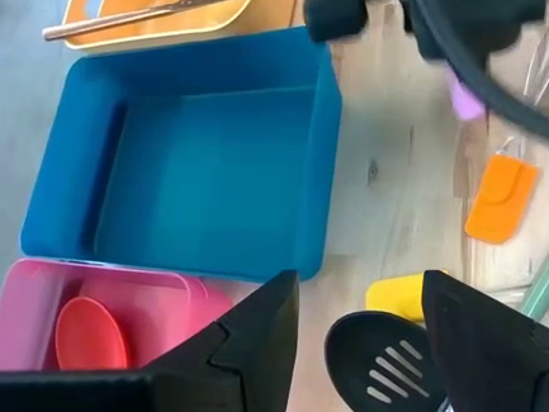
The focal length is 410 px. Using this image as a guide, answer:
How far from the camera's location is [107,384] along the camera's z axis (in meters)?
0.04

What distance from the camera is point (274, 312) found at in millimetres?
79

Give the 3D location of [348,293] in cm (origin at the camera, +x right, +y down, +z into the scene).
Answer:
(5.5, 6.5, 29.8)

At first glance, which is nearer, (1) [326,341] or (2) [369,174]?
(1) [326,341]

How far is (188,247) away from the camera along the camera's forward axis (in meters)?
0.37

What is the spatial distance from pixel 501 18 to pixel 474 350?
0.15m

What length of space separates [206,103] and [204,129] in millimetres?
28

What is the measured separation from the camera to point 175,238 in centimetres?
37.9

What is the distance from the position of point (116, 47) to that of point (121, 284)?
207mm

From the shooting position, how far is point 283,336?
0.08m

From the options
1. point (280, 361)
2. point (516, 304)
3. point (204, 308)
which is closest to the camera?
point (280, 361)

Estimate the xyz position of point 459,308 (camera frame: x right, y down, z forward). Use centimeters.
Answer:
(3.8, 2.1, 7.9)

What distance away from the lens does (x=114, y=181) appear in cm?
43.0

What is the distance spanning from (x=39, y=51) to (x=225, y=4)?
215.5 centimetres

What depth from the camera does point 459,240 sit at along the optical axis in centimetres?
27.3

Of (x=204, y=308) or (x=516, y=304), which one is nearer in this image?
(x=516, y=304)

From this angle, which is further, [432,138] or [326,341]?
[432,138]

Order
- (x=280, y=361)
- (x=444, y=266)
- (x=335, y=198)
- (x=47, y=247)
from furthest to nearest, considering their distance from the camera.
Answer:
(x=47, y=247), (x=335, y=198), (x=444, y=266), (x=280, y=361)

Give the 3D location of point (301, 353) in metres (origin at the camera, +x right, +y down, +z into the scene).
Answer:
(0.020, 0.109, 0.301)

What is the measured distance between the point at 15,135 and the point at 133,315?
6.764ft

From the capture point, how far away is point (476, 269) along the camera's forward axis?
10.34 inches

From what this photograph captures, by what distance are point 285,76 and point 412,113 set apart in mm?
112

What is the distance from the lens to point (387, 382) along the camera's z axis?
0.25 metres
